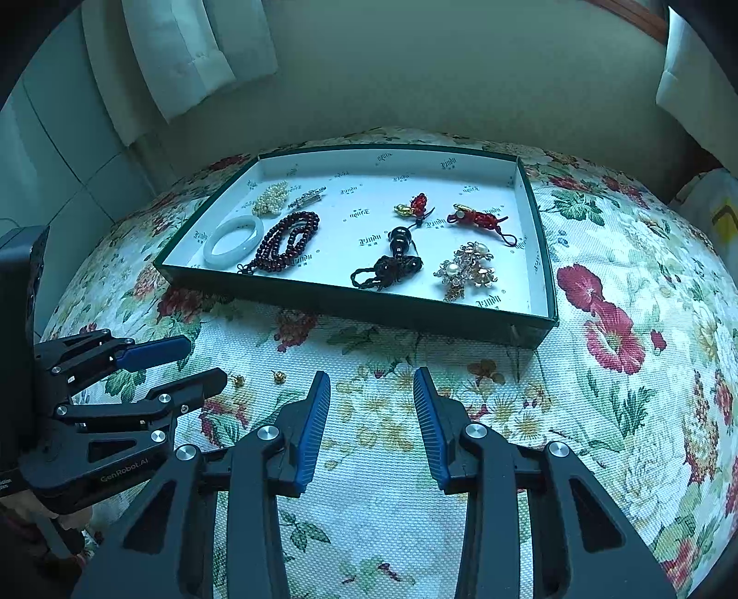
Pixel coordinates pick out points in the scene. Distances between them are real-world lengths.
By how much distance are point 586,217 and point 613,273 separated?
85mm

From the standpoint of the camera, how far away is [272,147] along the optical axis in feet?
1.729

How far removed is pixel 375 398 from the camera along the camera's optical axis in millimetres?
157

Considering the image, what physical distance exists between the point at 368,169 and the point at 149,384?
1.058ft

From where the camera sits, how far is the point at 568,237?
215mm

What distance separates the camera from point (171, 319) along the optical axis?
0.217m

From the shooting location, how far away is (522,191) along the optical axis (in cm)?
22.8

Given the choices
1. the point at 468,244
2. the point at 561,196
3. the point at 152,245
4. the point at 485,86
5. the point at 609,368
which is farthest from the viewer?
the point at 485,86

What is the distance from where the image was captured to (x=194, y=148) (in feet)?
1.776

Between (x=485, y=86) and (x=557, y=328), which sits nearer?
(x=557, y=328)

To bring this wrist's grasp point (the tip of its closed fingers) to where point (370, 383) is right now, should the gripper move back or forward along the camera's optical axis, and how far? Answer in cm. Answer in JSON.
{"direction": "forward", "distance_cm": 3.4}

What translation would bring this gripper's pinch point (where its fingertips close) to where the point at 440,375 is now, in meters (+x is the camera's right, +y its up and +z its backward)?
(0.039, -0.003, -0.031)

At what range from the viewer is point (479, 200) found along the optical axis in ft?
0.836

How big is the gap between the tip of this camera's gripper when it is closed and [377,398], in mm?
32

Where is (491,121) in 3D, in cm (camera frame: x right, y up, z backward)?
(22.9, 35.9, -42.0)

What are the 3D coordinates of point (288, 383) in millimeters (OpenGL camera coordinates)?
(-53, -47, -169)

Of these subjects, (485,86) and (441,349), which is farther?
(485,86)

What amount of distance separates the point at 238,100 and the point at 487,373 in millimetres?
670

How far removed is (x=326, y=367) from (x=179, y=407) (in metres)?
0.093

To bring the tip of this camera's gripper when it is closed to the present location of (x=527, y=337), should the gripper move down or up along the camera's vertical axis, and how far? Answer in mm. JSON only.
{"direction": "up", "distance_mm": 19}

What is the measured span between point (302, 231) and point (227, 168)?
390mm

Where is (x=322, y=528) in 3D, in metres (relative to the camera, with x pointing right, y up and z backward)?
(-0.026, -0.116, -0.115)

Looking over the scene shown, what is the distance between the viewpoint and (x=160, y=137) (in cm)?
50.6

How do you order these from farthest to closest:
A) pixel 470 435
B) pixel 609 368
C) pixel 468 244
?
pixel 468 244 > pixel 609 368 > pixel 470 435

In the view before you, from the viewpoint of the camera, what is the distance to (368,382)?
0.538ft

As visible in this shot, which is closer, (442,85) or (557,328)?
(557,328)

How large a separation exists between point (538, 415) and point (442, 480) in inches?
4.22
